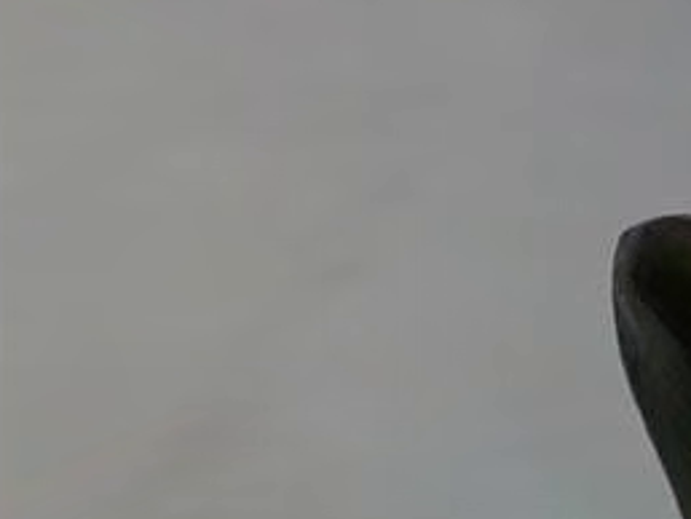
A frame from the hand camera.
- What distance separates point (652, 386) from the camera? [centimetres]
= 10.0
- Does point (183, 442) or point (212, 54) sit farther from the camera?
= point (212, 54)
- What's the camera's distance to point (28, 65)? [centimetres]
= 33.5
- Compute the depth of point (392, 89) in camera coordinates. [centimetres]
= 32.3
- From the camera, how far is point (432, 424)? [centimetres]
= 20.8
